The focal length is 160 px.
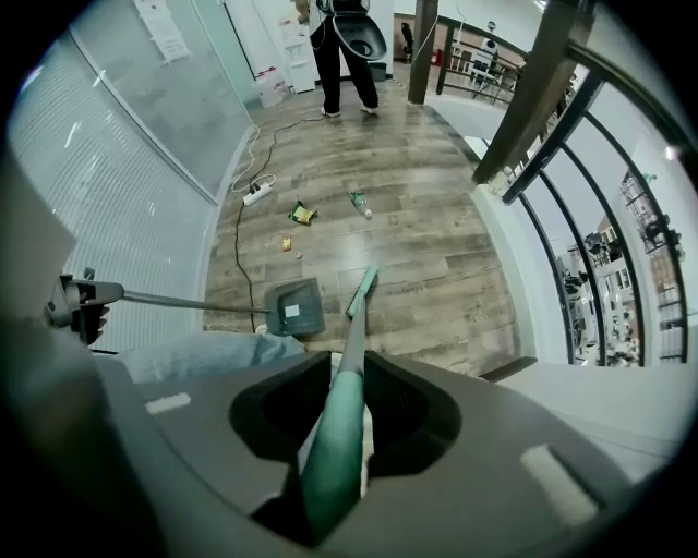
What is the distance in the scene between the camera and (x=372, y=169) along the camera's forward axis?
1015 millimetres

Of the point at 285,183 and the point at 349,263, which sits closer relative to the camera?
the point at 349,263

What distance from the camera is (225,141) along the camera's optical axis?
106.8cm

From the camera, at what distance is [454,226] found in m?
0.84

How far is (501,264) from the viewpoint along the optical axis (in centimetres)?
74.4

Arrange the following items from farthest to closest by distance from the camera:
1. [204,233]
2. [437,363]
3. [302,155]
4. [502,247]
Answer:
[302,155], [204,233], [502,247], [437,363]

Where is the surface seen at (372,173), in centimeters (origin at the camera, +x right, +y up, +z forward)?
(15.2, 66.2, 100.2)

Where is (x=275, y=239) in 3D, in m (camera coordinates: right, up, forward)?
(-0.439, 0.200, 0.920)

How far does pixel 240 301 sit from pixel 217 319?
208 mm

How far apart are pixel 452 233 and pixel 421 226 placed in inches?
7.12

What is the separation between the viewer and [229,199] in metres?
1.09

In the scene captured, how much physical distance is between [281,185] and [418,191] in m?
0.93

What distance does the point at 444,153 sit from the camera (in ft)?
3.38

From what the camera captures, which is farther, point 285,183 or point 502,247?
point 285,183

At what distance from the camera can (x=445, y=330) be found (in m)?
0.69

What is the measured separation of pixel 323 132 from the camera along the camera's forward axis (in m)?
1.23

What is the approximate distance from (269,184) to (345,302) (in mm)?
1022

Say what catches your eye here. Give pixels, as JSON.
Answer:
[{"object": "long-handled broom", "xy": [333, 458]}]
